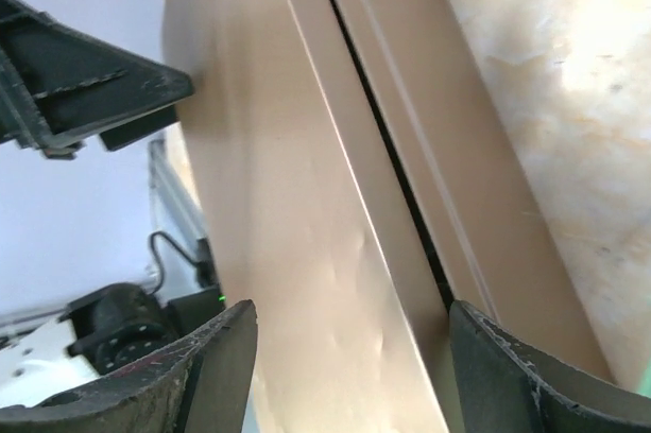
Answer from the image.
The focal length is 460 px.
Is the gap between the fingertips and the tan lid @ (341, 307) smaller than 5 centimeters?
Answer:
yep
